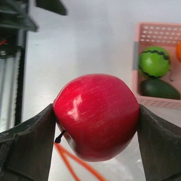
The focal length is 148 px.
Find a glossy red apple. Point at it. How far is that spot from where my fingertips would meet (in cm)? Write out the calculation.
Where the fingertips would meet: pixel (97, 107), depth ≈ 14.9 cm
Glossy red apple: pixel (96, 115), depth ≈ 10.4 cm
Forward = object depth - fingertip depth = 10.4 - 14.9 = -4.5 cm
Right of the fingertips ≈ 0.0 cm
Down from the fingertips ≈ 0.1 cm
Total distance = sqrt(forward^2 + right^2 + down^2) = sqrt((-4.5)^2 + 0.0^2 + 0.1^2) = 4.5 cm
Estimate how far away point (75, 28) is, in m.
0.493
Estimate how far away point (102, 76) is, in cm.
12.4
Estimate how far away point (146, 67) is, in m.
0.351
